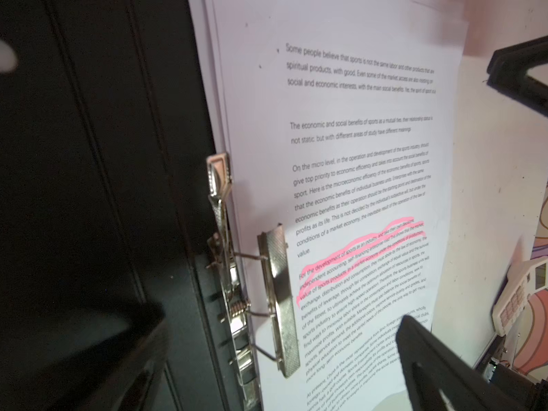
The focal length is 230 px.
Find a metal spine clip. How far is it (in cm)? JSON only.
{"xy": [271, 241], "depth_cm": 9.1}
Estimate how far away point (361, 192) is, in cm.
15.2
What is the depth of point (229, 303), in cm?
10.9
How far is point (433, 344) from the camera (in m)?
0.076
